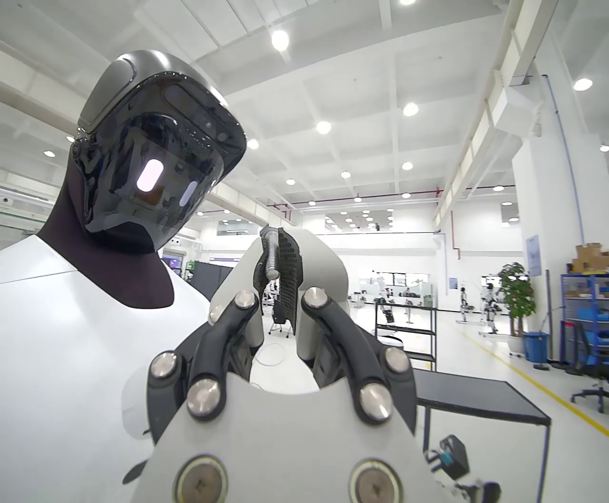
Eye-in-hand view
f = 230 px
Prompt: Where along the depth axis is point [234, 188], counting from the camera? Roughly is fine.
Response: around 657 centimetres

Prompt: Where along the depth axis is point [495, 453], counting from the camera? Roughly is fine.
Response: around 61 centimetres

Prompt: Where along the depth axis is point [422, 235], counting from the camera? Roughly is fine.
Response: around 630 centimetres

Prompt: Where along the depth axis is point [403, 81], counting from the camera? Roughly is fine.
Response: around 346 centimetres

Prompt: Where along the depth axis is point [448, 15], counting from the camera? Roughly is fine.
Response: around 244 centimetres

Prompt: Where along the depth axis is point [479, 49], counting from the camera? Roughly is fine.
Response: around 283 centimetres

